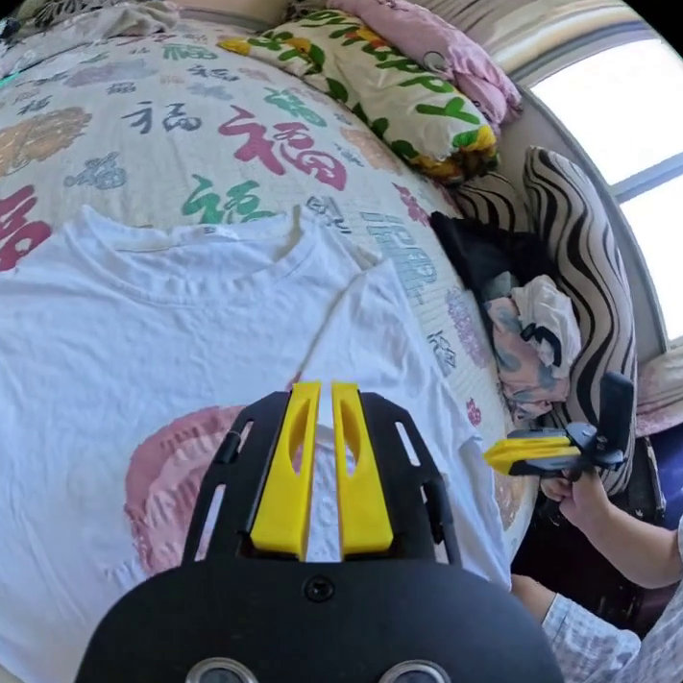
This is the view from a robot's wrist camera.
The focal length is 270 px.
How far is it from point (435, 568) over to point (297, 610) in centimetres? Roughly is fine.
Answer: 3 centimeters
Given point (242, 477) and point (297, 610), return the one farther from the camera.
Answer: Point (242, 477)
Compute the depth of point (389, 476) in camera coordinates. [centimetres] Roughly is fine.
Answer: 7 centimeters
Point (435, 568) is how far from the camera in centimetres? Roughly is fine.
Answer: 4 centimeters
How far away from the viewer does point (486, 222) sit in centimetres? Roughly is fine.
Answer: 95 centimeters
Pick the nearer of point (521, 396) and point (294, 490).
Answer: Point (294, 490)
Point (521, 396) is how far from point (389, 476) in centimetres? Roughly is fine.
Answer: 72 centimeters
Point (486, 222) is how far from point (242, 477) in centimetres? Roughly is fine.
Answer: 119 centimeters
